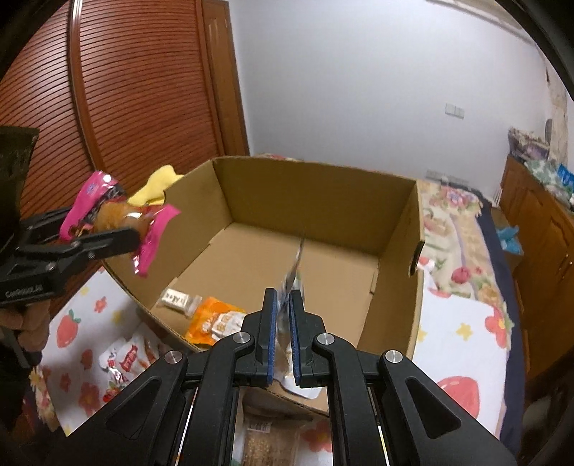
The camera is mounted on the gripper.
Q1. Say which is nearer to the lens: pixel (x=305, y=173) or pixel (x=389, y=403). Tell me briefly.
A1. Pretty sure it's pixel (x=389, y=403).

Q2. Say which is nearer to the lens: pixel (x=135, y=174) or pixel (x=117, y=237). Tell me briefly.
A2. Pretty sure it's pixel (x=117, y=237).

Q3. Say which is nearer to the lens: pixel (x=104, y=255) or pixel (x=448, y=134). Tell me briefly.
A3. Pretty sure it's pixel (x=104, y=255).

